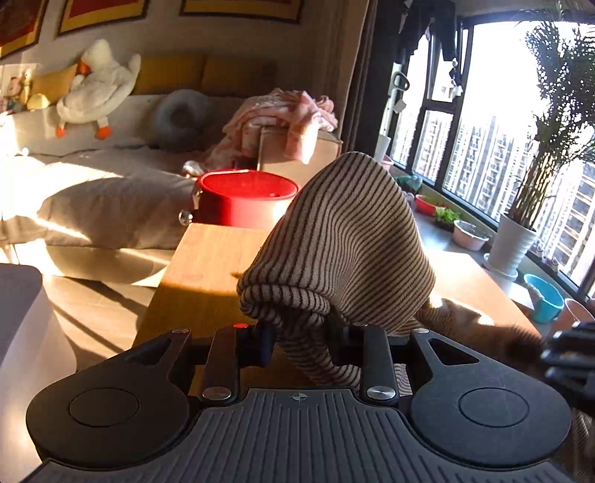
point-to-point distance pixel (285, 265)–pixel (237, 14) (centimeters): 166.1
real distance pixel (163, 132) to pixel (379, 149) (centimeters): 127.2
distance camera to pixel (319, 71) (centimeters): 105.4
depth reading for pixel (379, 149) (centimeters): 165.6
pixel (285, 265) depth (from camera) (centimeters): 12.0
nearer to lens (pixel (237, 14) / pixel (440, 90)): pixel (237, 14)
pixel (183, 100) z-depth (centimeters): 107.1
